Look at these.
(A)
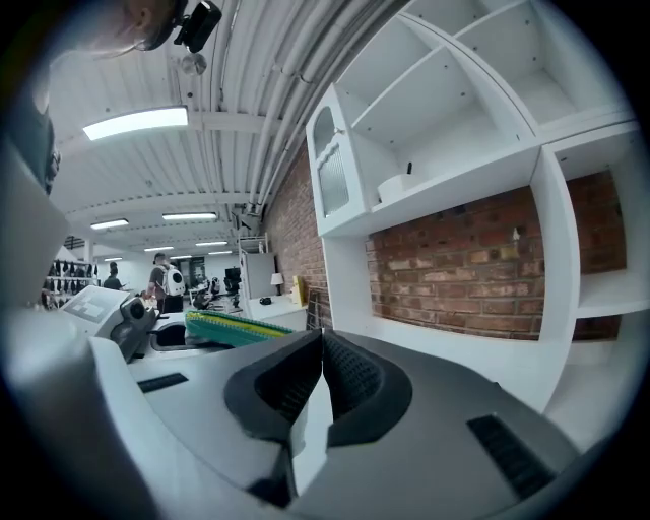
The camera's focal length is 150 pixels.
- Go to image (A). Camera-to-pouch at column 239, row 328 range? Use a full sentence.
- The pouch at column 239, row 328 lies at roughly 0.114 meters from the camera.
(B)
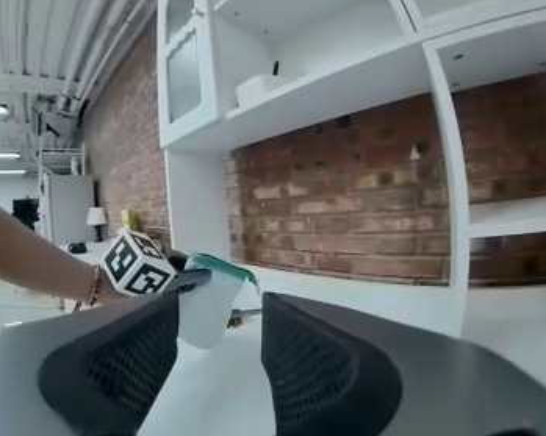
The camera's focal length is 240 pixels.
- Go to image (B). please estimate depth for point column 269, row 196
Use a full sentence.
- Judging by eye, point column 269, row 196 is 0.834 meters from the camera.
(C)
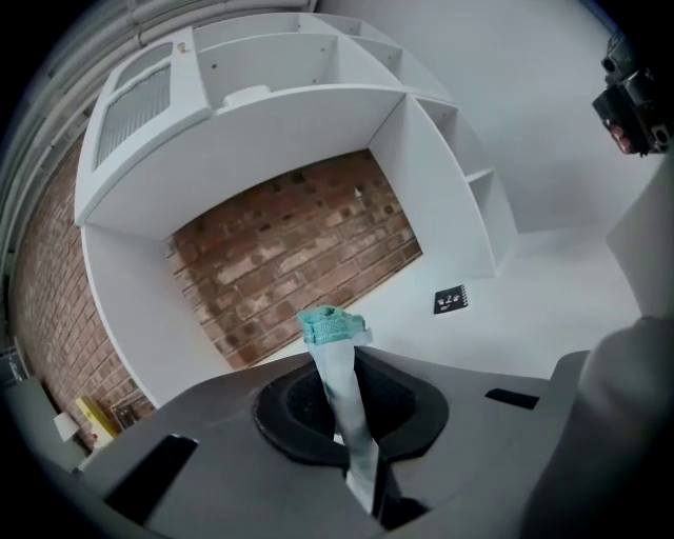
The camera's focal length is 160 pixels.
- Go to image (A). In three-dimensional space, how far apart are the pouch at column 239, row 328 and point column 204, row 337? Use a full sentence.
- The distance from the pouch at column 239, row 328 to point column 204, row 337 is 0.037 meters.
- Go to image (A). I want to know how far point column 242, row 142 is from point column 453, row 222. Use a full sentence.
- Measured in 3D, the distance from point column 242, row 142 to point column 453, row 222 is 2.479 meters.
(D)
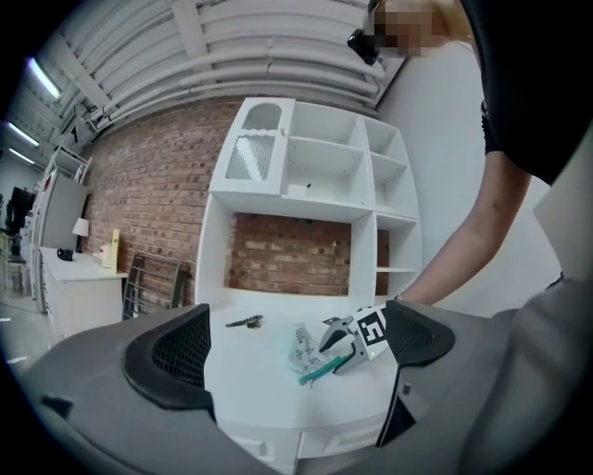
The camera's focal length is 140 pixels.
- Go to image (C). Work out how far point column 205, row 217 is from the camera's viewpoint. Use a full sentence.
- The camera sees point column 205, row 217 at a depth of 0.377 meters.
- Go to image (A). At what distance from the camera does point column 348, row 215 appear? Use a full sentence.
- Relative to the camera, point column 348, row 215 sits at a depth of 0.477 meters.
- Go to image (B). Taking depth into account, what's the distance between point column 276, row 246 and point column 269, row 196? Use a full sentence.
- The direct distance between point column 276, row 246 and point column 269, row 196 works out to 0.178 meters.
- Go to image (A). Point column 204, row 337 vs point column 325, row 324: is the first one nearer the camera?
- Yes
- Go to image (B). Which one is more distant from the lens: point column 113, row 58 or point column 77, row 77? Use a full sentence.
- Between point column 113, row 58 and point column 77, row 77, the object deeper in the scene is point column 77, row 77.
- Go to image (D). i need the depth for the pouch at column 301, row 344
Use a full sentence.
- The distance from the camera to the pouch at column 301, row 344 is 0.325 meters.
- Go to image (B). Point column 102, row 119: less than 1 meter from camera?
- No
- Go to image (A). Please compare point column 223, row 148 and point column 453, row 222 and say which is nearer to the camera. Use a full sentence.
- Measured from the camera, the closer of point column 223, row 148 and point column 453, row 222 is point column 453, row 222.
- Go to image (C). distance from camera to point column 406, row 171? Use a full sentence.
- Relative to the camera, point column 406, row 171 sits at a depth of 0.396 meters.
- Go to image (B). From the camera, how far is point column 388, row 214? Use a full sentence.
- From where the picture was taken, point column 388, row 214 is about 0.621 meters away.
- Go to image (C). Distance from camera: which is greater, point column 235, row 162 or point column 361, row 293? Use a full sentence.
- Of point column 235, row 162 and point column 361, row 293, the one sitting further away is point column 361, row 293.
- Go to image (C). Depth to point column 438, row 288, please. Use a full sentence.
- The range from the camera to point column 438, row 288 is 0.416 meters.
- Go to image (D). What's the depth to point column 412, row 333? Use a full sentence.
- The range from the camera to point column 412, row 333 is 0.065 meters.
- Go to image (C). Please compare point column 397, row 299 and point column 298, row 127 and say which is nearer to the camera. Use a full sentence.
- The nearer to the camera, of point column 397, row 299 and point column 298, row 127, is point column 298, row 127.
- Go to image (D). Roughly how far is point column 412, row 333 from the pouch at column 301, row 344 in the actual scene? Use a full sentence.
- Point column 412, row 333 and the pouch at column 301, row 344 are 0.355 meters apart.
